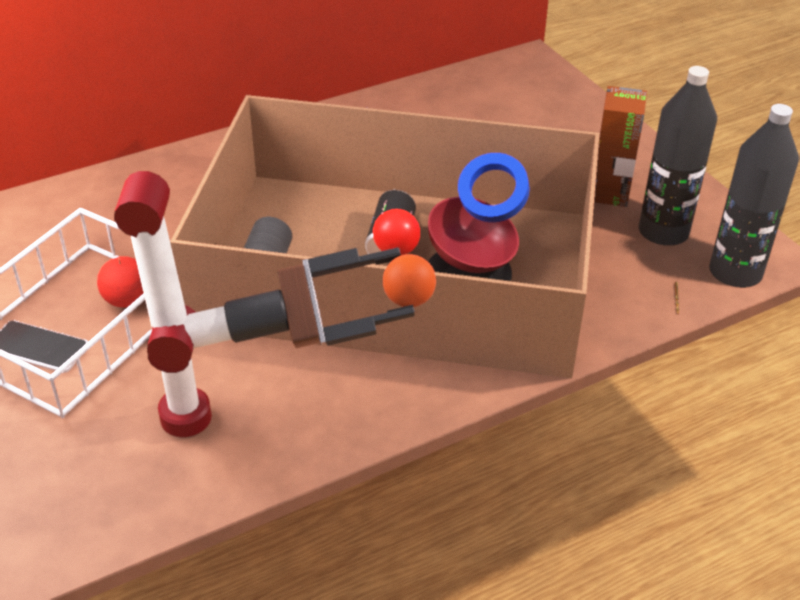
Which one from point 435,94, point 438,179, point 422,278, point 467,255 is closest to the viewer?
point 422,278

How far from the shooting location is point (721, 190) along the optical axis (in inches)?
78.62

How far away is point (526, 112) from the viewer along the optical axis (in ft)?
7.144

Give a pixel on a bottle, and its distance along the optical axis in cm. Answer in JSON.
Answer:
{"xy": [755, 202], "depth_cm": 169.0}

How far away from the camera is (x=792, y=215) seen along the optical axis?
2968 mm

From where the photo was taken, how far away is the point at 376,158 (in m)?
1.934

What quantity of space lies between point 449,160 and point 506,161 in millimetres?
130

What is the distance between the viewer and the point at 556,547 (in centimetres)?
218.4

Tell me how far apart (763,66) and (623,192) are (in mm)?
1851

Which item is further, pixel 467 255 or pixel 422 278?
pixel 467 255

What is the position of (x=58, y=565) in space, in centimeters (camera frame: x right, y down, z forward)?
(-43.1, 33.5, 140.4)

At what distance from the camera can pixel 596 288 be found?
70.86 inches

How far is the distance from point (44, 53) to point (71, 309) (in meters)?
0.446

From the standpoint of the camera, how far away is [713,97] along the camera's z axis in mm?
3393

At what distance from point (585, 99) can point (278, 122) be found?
657 mm

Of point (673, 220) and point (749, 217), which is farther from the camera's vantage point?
point (673, 220)

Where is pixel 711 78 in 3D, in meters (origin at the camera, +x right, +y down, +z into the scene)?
(0.973, -0.692, 3.474)

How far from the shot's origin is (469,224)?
1.855 m
